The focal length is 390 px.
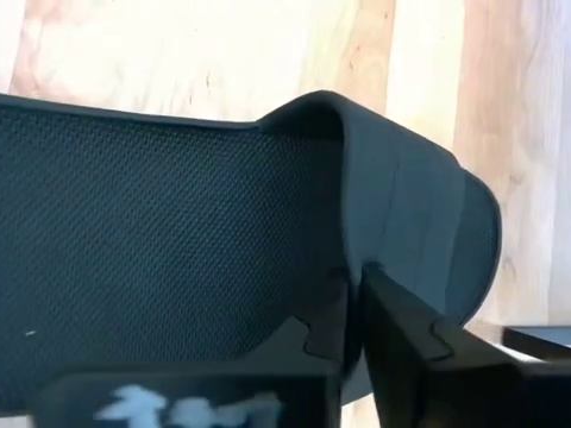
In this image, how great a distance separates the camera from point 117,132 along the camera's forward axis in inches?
4.99

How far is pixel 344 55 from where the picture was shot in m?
0.17

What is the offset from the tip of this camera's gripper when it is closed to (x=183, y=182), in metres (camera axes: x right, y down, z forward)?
(-0.053, -0.030, 0.027)

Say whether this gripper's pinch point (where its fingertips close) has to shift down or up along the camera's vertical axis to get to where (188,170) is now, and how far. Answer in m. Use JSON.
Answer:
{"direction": "up", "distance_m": 0.034}

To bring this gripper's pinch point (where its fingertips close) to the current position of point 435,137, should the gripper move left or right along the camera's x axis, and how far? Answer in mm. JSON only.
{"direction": "right", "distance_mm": 58}

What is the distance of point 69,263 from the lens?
0.12m

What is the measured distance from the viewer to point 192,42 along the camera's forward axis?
0.14 metres

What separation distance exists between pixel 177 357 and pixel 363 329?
71 mm

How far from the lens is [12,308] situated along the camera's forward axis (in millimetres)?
114

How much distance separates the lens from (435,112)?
0.627ft

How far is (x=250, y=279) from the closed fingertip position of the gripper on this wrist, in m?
0.05

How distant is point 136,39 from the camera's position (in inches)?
5.39

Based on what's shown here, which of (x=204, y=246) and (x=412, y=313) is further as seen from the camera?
(x=204, y=246)

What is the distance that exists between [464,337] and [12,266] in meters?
0.12

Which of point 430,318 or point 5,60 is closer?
point 430,318

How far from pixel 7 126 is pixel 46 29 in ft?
0.12

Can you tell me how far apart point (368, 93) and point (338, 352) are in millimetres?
141

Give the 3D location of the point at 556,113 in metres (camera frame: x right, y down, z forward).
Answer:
(0.173, -0.064, 0.233)

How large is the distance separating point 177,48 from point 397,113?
0.10 metres

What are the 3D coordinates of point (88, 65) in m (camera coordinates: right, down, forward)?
(-0.064, -0.049, 0.131)

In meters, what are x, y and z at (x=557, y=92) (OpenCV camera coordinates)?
(0.175, -0.079, 0.234)

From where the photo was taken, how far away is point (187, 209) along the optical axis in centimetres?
13.5

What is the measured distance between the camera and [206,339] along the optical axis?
136 mm

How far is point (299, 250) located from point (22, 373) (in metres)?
0.09

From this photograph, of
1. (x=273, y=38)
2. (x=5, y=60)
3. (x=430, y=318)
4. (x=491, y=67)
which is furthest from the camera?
(x=491, y=67)

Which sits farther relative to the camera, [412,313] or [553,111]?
[553,111]

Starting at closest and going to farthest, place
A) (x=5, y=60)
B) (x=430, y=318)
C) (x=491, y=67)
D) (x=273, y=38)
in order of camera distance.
1. (x=430, y=318)
2. (x=5, y=60)
3. (x=273, y=38)
4. (x=491, y=67)
